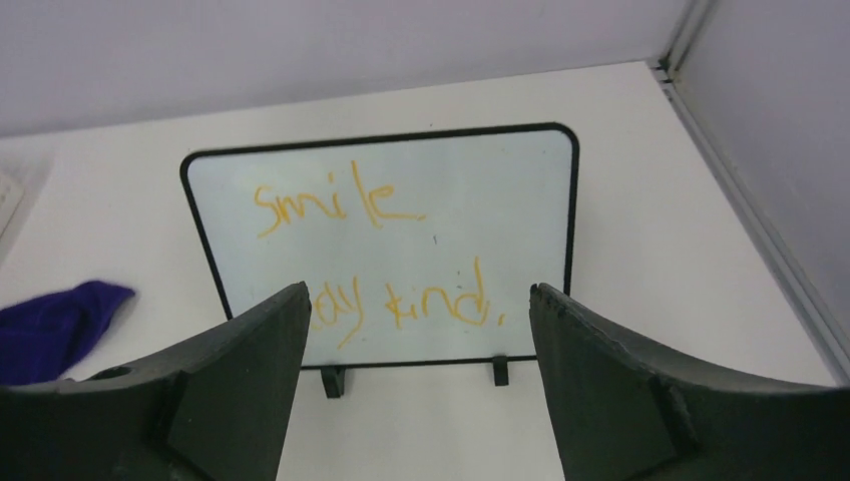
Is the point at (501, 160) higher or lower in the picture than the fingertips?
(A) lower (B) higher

(B) higher

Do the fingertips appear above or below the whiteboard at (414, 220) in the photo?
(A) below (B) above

(A) below

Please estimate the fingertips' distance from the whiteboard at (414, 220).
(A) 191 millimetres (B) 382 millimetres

(A) 191 millimetres

